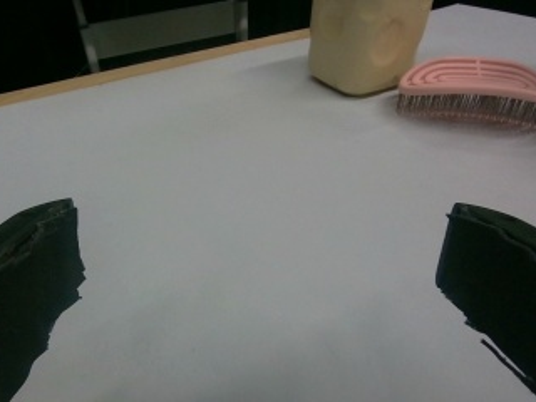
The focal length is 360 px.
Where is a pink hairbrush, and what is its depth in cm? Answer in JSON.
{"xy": [458, 87], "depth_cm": 28.6}
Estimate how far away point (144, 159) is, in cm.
27.5
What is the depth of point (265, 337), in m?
0.161
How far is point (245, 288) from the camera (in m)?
0.182
